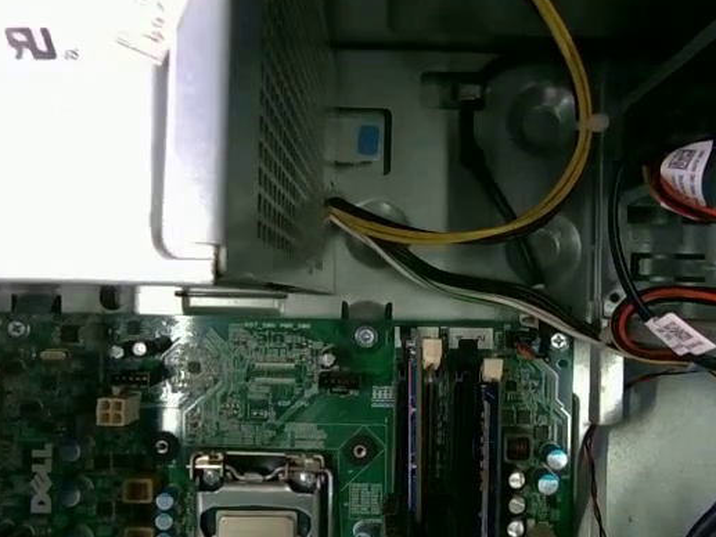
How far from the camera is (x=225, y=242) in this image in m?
0.068

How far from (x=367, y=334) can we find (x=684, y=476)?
5.62 inches

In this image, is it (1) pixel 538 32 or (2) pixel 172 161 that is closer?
(2) pixel 172 161

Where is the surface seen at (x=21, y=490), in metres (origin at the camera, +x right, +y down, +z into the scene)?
(-0.128, 0.085, 0.208)

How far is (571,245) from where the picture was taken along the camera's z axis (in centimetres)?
21.3

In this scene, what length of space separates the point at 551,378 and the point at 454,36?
0.134 meters

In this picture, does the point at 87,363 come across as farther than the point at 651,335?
Yes

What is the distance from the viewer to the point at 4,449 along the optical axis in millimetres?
209

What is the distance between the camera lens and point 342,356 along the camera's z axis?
0.206 metres

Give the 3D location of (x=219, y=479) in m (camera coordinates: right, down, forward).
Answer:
(-0.052, 0.079, 0.202)

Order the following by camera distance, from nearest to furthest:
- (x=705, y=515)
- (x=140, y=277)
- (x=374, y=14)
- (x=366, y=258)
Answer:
(x=140, y=277)
(x=705, y=515)
(x=374, y=14)
(x=366, y=258)

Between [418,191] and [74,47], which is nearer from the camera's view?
[74,47]

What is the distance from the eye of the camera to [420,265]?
0.200 m

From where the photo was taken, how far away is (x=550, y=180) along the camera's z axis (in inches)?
8.53

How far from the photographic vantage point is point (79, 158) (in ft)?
0.223

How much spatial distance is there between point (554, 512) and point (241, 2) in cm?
19.3

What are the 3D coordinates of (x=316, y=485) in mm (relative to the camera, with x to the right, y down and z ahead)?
(-15, 81, 200)

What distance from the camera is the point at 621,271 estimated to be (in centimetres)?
14.9

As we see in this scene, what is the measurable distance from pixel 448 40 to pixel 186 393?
168 mm

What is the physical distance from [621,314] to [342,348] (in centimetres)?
9.8

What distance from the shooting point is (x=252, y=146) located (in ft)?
0.271

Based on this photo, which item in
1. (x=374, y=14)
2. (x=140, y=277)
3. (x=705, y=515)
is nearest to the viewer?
(x=140, y=277)
